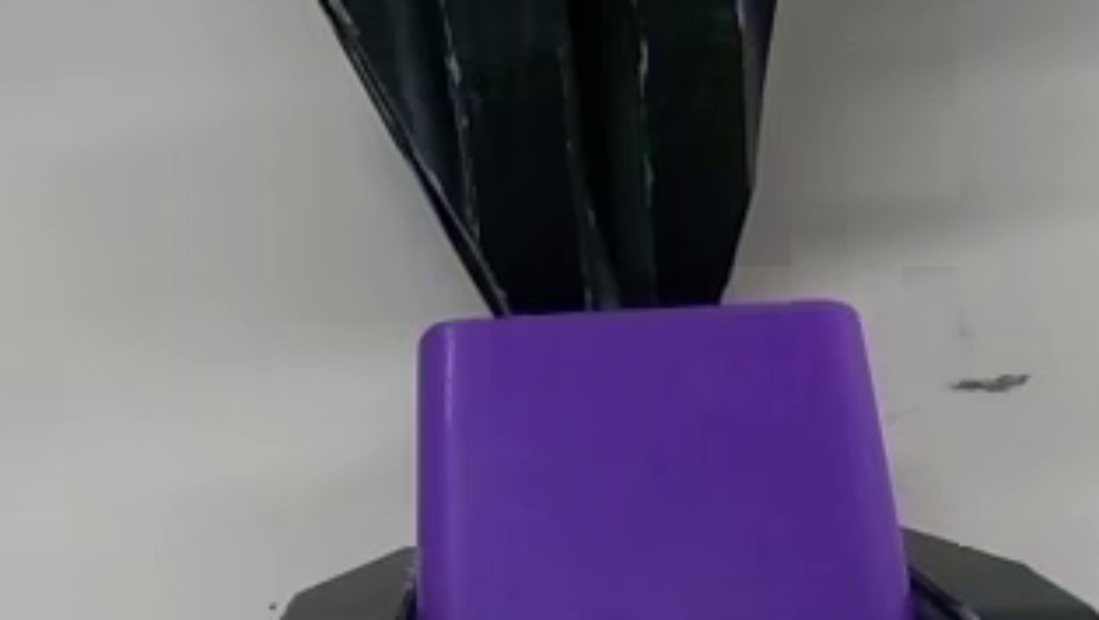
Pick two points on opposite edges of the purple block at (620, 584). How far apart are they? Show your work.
True size ≈ 2.8 cm
Edge pixels: (417, 596), (903, 569)
Size in the image = √((903 - 417)² + (596 - 569)²) = 487 px
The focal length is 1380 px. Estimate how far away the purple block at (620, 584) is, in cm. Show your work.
Distance = focal length × true size / size in the image = 1380 × 2.8 / 487 = 7.9 cm
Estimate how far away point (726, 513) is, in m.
0.081
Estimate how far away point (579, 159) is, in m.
0.086
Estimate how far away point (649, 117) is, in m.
0.083
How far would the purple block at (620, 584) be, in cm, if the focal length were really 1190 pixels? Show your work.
Distance = focal length × true size / size in the image = 1190 × 2.8 / 487 = 6.8 cm
